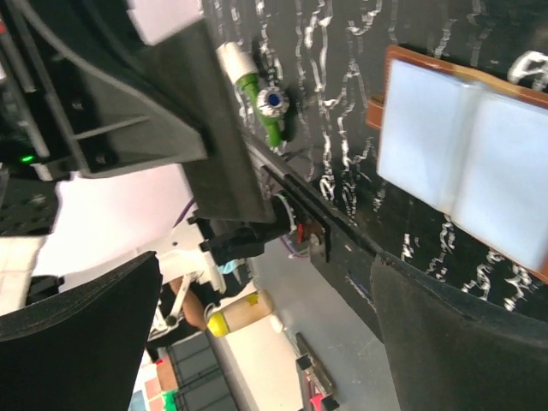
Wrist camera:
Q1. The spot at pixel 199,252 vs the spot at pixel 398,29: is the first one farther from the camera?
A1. Yes

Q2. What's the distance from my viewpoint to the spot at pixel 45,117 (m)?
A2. 0.198

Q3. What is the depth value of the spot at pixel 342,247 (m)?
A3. 0.471

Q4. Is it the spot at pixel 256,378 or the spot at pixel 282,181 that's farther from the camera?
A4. spot at pixel 256,378

